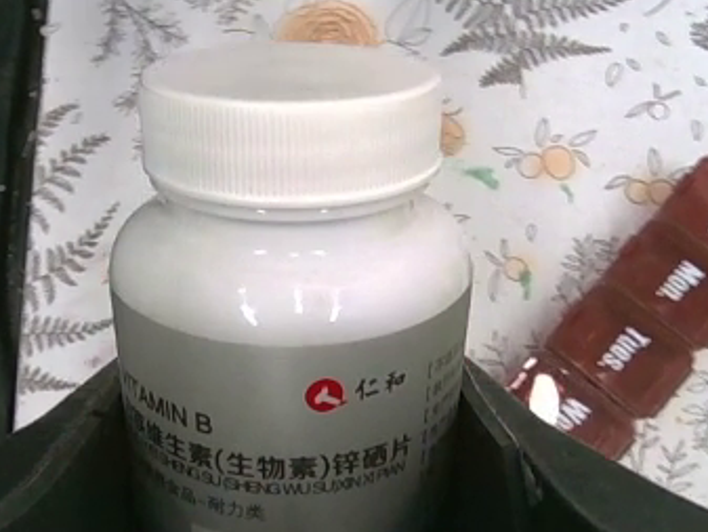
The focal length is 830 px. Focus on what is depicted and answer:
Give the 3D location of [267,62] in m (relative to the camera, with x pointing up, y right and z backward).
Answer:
(0.027, -0.011, -0.108)

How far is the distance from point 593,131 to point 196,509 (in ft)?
0.778

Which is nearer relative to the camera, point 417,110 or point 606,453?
point 417,110

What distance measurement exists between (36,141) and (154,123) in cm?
24.1

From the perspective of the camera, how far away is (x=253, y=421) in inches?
3.92

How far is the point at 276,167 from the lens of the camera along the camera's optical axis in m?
0.091

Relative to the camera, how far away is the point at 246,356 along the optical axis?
9.6 cm

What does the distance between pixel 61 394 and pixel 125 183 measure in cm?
8.1

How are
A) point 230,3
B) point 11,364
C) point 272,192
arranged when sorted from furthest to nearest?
point 230,3 > point 11,364 > point 272,192

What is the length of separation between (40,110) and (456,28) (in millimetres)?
165

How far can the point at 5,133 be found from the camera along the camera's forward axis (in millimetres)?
318

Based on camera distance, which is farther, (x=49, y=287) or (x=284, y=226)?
(x=49, y=287)

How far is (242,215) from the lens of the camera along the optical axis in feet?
0.310

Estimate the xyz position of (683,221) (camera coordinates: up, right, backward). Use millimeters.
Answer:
(14, 105, -270)

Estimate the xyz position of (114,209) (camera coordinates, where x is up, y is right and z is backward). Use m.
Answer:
(0.021, -0.090, -0.305)

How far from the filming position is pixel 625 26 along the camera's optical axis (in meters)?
0.314

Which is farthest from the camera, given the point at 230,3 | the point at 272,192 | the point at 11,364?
the point at 230,3

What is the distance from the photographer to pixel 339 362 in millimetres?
97

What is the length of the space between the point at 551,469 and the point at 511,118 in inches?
9.02

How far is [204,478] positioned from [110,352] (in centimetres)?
19.7

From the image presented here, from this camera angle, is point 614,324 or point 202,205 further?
point 614,324

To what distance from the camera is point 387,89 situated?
0.316ft

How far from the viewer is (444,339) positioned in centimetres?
10.6
